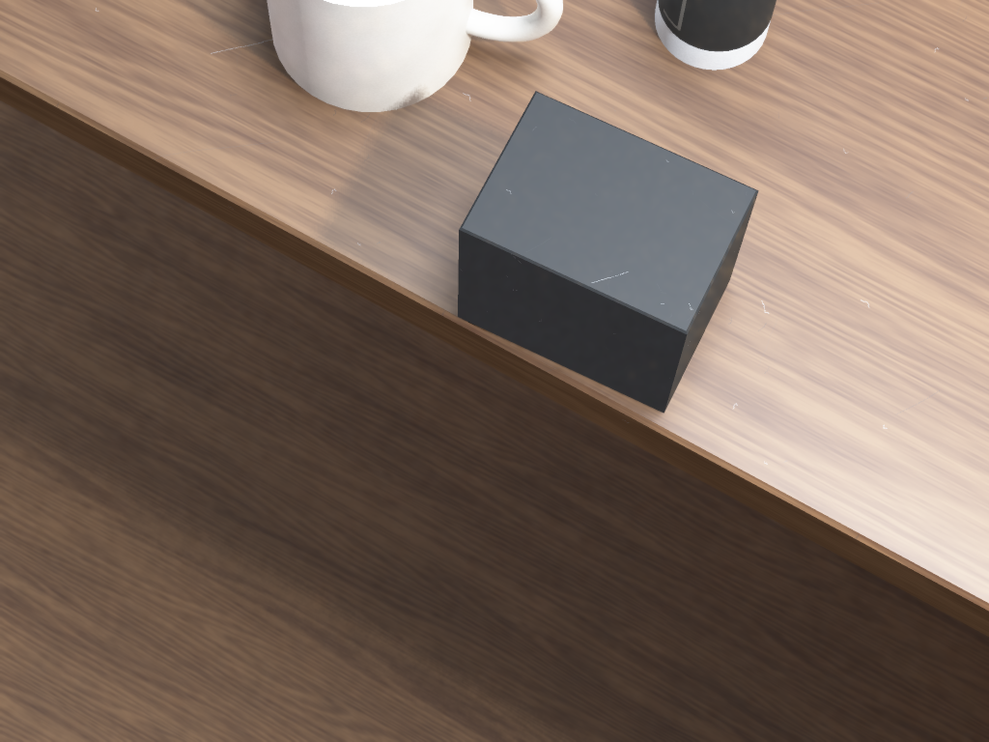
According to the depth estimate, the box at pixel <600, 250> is 0.7 m from the camera.
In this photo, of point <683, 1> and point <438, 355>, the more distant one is point <438, 355>.
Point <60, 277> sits 1.6 m from the camera.
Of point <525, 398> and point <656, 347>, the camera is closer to point <656, 347>.
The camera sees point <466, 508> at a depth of 1.5 m.
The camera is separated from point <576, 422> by 1.5 m.
